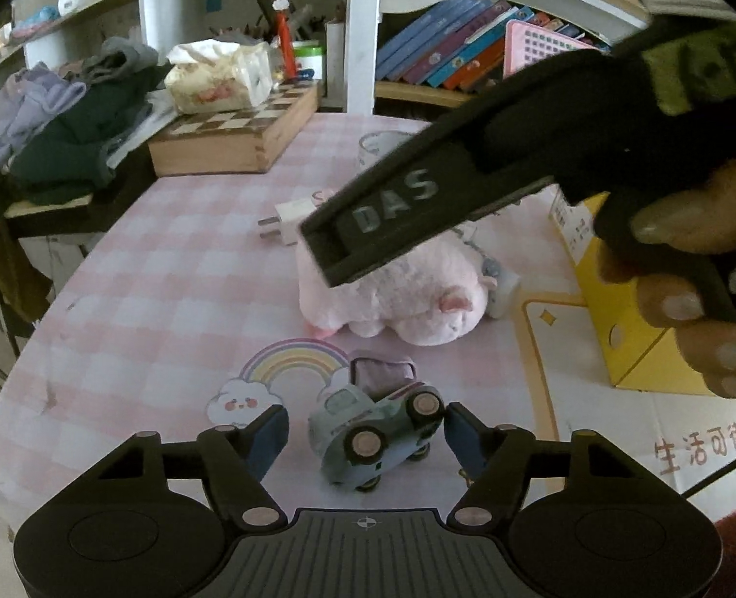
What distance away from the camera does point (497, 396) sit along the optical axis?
19.1 centimetres

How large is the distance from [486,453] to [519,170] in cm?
7.7

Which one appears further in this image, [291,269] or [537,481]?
[291,269]

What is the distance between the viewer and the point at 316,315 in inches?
7.74

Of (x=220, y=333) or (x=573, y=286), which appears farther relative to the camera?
(x=573, y=286)

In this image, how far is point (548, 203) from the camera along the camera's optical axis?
362 mm

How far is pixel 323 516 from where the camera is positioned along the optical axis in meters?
0.058

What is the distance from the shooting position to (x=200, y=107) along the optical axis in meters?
0.370

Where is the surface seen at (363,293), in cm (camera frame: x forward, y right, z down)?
(18.2, -0.2, -0.3)

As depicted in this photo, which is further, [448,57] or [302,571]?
[448,57]

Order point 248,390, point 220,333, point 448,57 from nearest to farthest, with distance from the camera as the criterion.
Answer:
point 248,390, point 220,333, point 448,57

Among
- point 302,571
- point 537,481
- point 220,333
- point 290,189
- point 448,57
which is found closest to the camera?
point 302,571

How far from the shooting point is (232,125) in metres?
0.344

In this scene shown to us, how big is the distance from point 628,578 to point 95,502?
3.92 inches

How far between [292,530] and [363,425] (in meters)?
0.078

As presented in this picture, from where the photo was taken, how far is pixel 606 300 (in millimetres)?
221

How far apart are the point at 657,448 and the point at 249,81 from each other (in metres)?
0.514

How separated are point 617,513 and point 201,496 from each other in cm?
16.2

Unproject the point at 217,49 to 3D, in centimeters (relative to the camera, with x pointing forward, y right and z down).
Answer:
(34.9, -18.7, -31.9)

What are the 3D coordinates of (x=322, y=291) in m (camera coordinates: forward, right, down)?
(0.187, -0.023, -0.004)

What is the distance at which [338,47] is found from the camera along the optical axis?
49.8cm

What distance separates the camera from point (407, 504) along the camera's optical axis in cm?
14.8

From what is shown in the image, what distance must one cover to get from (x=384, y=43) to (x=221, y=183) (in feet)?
1.317
